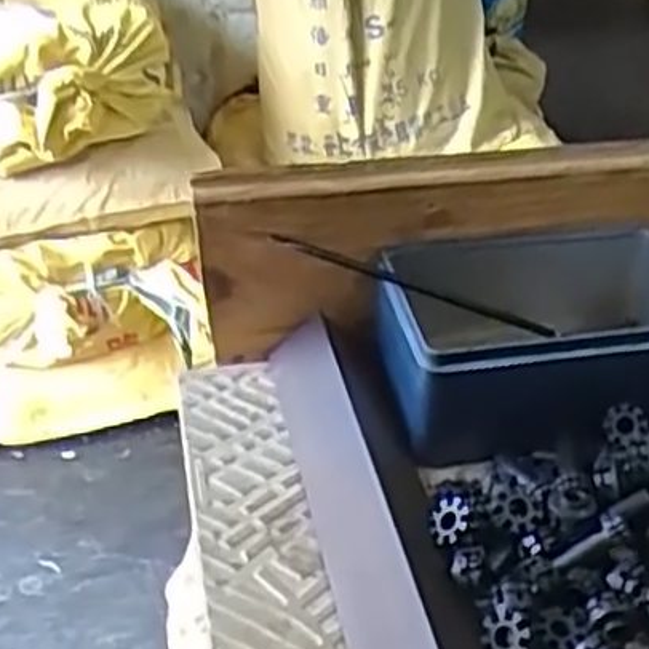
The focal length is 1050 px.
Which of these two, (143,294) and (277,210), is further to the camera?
(143,294)

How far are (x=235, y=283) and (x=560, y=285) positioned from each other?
0.558 ft

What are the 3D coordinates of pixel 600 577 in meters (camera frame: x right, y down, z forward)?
(0.104, 0.096, 0.394)

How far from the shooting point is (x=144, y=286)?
1.715m

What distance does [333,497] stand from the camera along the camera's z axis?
445 millimetres

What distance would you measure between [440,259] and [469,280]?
0.92 inches

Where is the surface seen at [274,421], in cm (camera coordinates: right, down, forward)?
(-2.3, 4.5, 49.6)

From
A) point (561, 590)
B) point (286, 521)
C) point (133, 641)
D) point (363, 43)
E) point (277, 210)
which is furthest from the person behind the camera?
point (363, 43)

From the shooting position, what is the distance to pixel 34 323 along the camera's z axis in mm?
1705

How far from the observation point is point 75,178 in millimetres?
1680

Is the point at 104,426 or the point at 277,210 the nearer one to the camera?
the point at 277,210

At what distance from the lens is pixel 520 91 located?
242.6 cm

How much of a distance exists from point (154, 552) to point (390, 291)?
117.2 centimetres

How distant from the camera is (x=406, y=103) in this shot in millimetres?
1777

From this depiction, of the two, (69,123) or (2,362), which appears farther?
(2,362)

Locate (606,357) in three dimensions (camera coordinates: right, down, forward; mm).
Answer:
(122, 14, 449)

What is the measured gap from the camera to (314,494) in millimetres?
453

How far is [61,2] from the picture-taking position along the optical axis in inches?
67.95

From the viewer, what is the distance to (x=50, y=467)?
1798 millimetres

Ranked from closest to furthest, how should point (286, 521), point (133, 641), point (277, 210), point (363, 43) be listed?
1. point (286, 521)
2. point (277, 210)
3. point (133, 641)
4. point (363, 43)

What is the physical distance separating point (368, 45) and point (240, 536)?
4.681 feet

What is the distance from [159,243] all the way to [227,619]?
1408 mm

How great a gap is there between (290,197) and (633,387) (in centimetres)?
17.9
